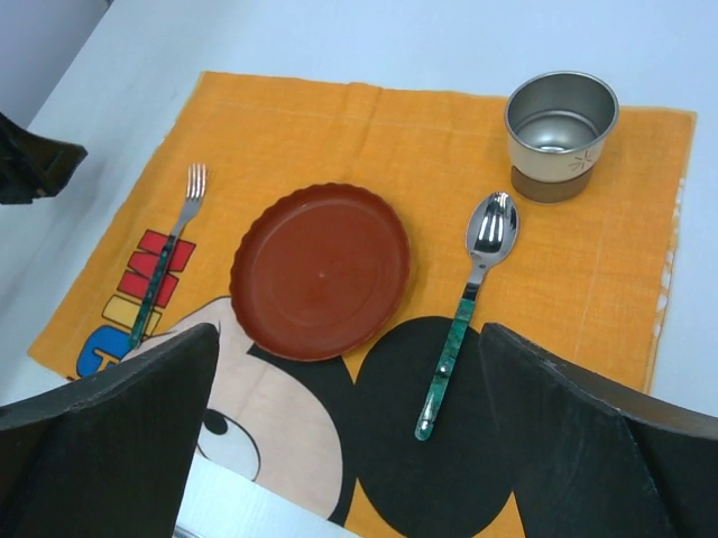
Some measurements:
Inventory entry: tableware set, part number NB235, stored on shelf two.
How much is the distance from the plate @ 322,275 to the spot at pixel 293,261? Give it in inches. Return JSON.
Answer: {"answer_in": 1.4}
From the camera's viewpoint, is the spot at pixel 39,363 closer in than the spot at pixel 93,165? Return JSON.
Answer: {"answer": true}
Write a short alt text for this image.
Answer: A robot gripper's view of a simple table setting on a bright orange cloth.
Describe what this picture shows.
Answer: A place setting with a fork, a reddish-brown plate, a spoon and a cup is laid out on an orange cartoon-print cloth, with dark gripper fingers at the bottom edge.
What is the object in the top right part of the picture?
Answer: A metal-lined cup
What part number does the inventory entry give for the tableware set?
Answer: The part number given is NB235.
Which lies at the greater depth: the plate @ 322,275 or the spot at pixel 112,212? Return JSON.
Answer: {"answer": "spot at pixel 112,212"}
